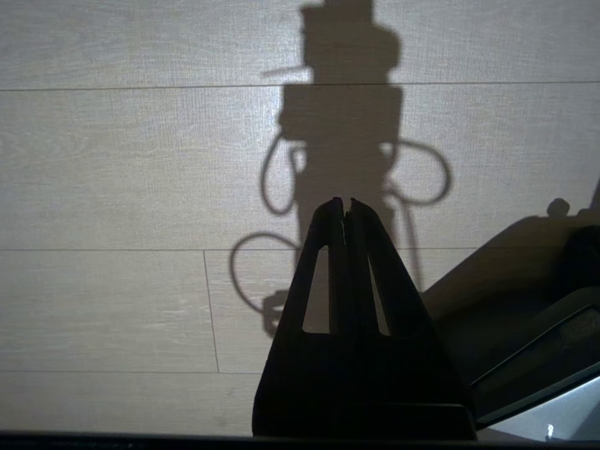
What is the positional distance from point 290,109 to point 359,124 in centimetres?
7.9

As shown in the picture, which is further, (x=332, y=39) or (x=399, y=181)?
(x=399, y=181)

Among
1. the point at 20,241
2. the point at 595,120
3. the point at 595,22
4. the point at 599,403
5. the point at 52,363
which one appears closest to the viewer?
the point at 599,403

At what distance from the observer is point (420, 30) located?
1.396 feet

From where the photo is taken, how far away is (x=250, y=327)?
1.843ft

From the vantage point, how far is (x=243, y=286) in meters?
0.540

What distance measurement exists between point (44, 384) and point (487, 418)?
2.042 ft

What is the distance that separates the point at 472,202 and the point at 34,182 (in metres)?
0.537

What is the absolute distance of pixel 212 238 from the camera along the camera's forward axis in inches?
20.38

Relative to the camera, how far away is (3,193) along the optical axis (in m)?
0.513

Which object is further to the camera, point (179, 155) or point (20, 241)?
point (20, 241)

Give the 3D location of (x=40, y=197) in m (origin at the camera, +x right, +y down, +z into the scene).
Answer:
(-0.322, -0.035, 0.511)

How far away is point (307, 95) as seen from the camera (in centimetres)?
45.4

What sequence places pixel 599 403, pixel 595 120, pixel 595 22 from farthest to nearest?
pixel 595 120
pixel 595 22
pixel 599 403

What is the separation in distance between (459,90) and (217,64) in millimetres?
267

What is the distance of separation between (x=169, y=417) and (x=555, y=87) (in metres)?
0.685

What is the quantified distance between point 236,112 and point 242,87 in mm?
29

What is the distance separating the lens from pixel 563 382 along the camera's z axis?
0.946 ft

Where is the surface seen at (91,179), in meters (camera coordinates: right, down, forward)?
(-0.253, -0.055, 0.500)

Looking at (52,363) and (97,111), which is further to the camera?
(52,363)

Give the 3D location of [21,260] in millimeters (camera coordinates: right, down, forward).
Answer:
(-370, 47, 545)

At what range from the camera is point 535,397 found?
29.9 cm

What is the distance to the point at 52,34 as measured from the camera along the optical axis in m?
0.444
